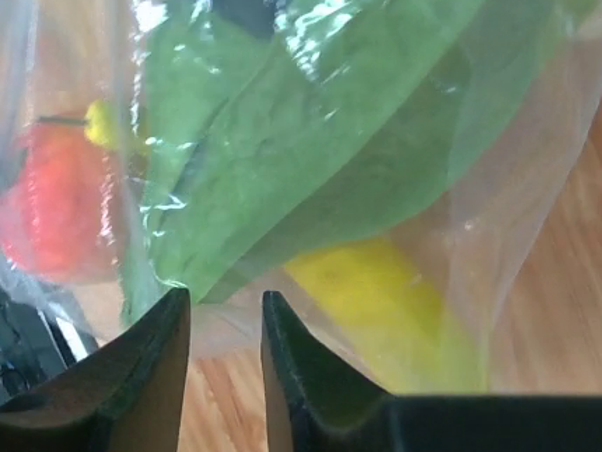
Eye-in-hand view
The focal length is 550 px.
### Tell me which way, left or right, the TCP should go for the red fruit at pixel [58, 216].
Left

